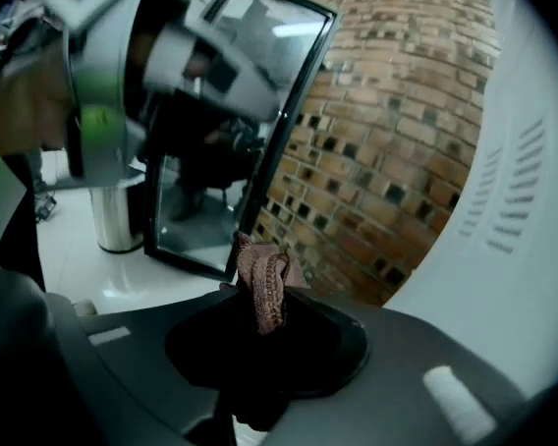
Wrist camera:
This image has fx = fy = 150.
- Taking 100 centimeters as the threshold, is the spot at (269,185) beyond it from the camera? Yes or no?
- no
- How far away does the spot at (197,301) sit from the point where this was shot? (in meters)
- 0.067 meters
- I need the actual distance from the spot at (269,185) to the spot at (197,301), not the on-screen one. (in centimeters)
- 37.0 centimeters
